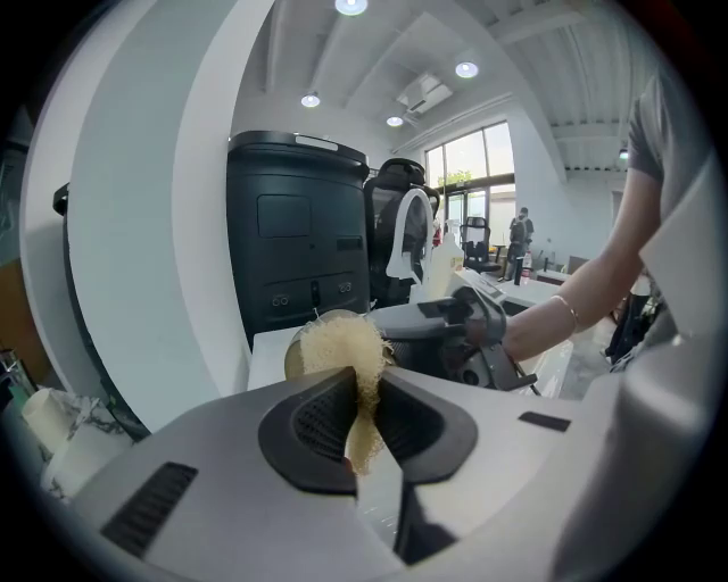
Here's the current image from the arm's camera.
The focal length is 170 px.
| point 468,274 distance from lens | 0.199 metres |
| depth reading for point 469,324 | 0.154 metres |
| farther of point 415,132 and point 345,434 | point 415,132 |
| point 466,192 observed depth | 4.221 metres |
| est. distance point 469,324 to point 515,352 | 0.082 metres |
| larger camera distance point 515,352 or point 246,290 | point 246,290 |
